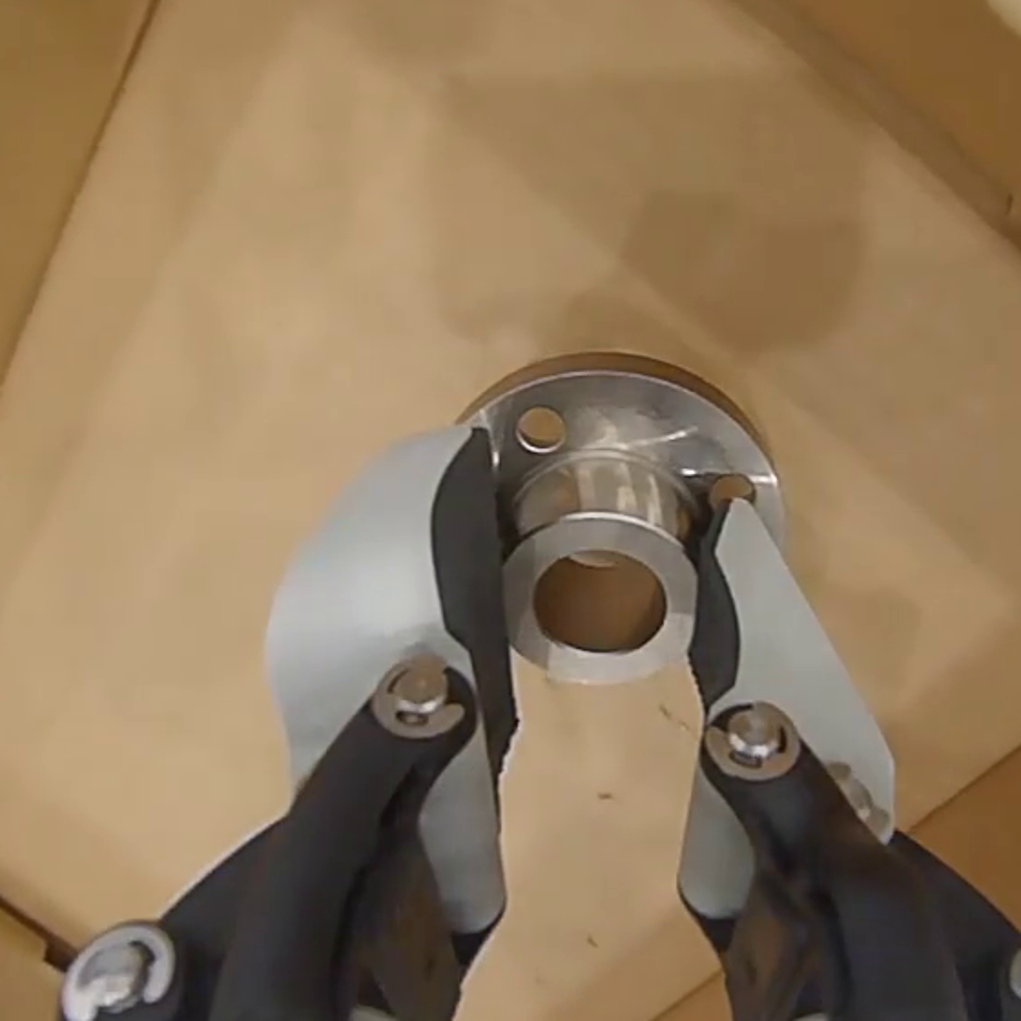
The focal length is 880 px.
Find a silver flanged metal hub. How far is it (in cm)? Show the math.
Pixel: (613, 453)
Edge pixels: (604, 356), (665, 665)
Apparent span = sqrt((665 - 604)^2 + (665 - 356)^2) = 315 px
Real span ≈ 4.7 cm
Depth = focal length * real span / apparent span = 880 * 4.7 / 315 = 13.1 cm
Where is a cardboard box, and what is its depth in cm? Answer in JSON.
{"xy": [135, 26], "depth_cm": 14.1}
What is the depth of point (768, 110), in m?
0.130
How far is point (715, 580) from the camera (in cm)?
11.3
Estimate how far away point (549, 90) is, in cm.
13.5
